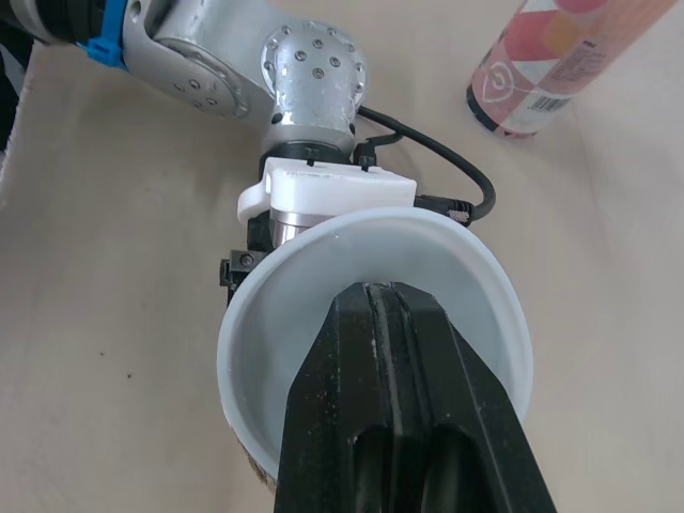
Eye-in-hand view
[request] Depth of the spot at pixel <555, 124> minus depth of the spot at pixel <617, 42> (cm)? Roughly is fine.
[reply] The spot at pixel <555, 124> sits 8 cm further back.
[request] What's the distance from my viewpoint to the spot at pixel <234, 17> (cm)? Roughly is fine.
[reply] Depth: 18 cm.
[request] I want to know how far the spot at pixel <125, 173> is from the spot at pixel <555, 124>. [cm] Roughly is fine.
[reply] Best guess: 29 cm.
